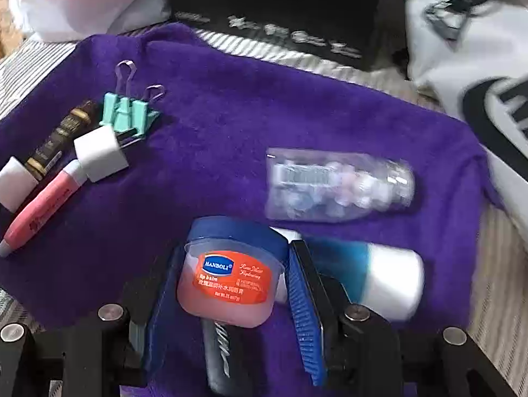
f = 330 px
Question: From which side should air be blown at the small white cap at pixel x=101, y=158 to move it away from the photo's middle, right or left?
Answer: right

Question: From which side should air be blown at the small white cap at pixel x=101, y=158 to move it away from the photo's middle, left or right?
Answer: right

